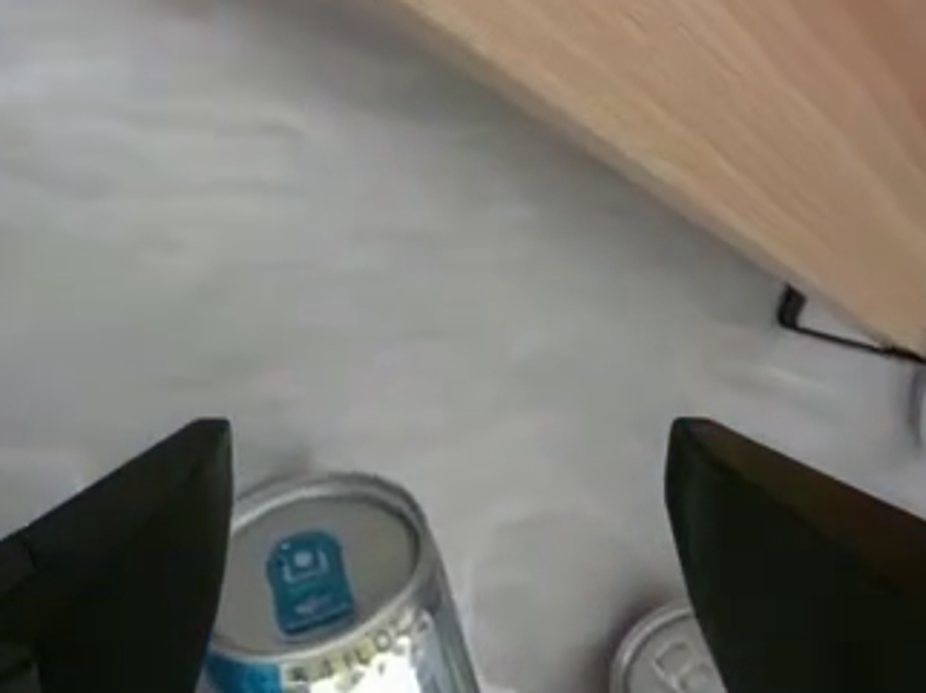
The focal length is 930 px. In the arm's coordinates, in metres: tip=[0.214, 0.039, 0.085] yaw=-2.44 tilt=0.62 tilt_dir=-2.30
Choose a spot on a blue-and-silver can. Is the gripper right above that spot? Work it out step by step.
Blue-and-silver can: at (326, 634)
Spot straight below the gripper: (150, 294)
Gap right in the picture ≈ 0.013 m
Gap up in the picture ≈ -0.058 m
Picture right, in the arm's axes = (cos(yaw), sin(yaw)) = (cos(-2.44), sin(-2.44)) = (-0.764, -0.645)
Picture up, in the arm's axes = (-sin(yaw), cos(yaw)) = (0.645, -0.764)
Move = gap right · picture right + gap up · picture up = 0.013 · (-0.764, -0.645) + (-0.058) · (0.645, -0.764) = (-0.047, 0.036) m
Target = tip + move = (0.214, 0.039) + (-0.047, 0.036) = (0.167, 0.075) m
Length of the move = √((-0.047)² + 0.036²) = 0.059 m
Lined up (within 0.02 m)? 0.059 ≥ 0.02, so no
